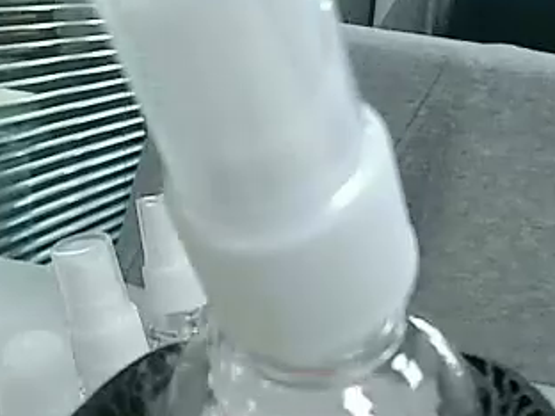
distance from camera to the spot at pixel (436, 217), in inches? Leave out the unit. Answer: 18.8
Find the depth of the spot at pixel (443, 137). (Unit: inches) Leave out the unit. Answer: 17.8
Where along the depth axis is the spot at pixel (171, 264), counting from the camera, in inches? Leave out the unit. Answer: 11.8
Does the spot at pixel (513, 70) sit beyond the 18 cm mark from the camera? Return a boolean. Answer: true
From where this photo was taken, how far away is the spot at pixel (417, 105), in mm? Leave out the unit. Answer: 453
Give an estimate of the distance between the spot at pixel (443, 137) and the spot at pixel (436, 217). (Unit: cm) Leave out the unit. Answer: 5.2
